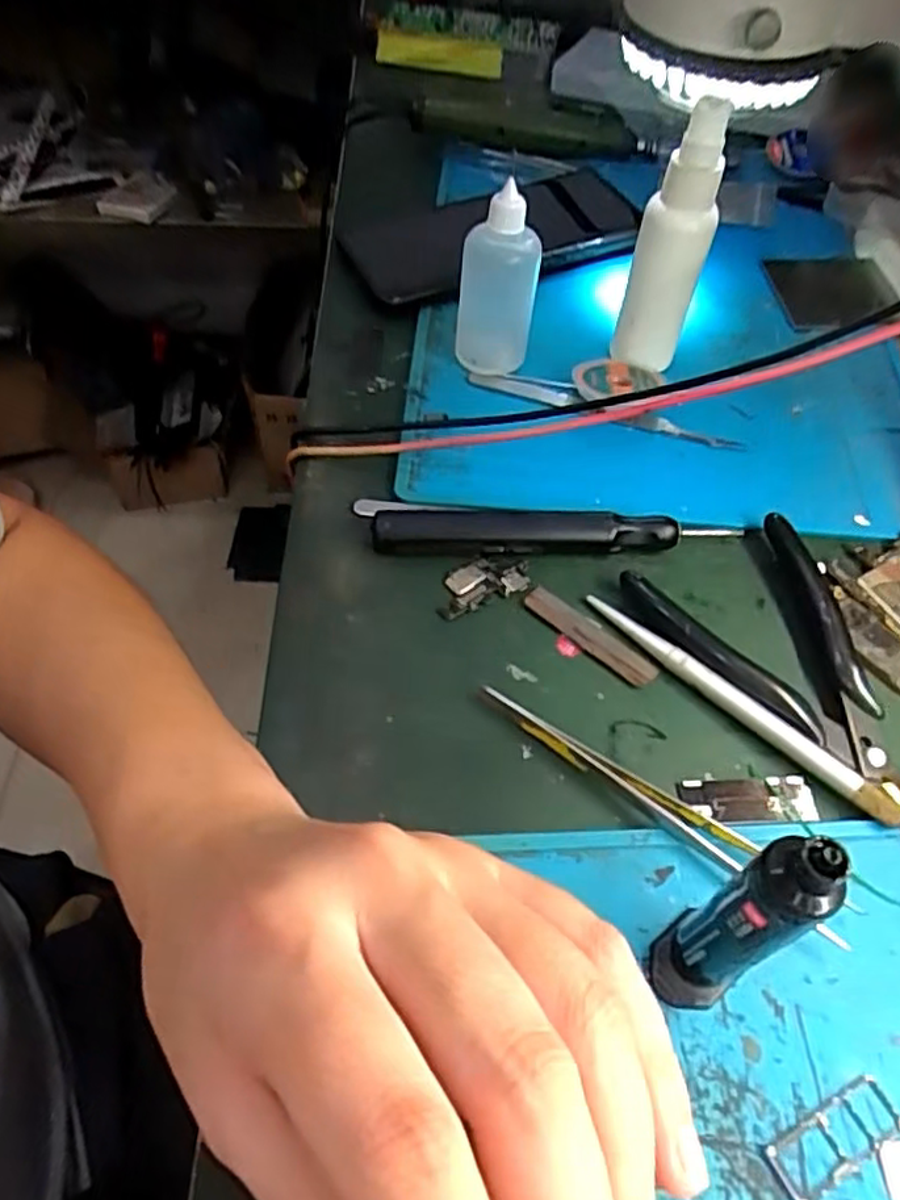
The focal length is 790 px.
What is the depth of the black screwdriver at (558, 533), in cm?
32.0
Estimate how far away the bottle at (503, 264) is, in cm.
35.6
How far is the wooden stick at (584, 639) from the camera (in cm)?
30.1
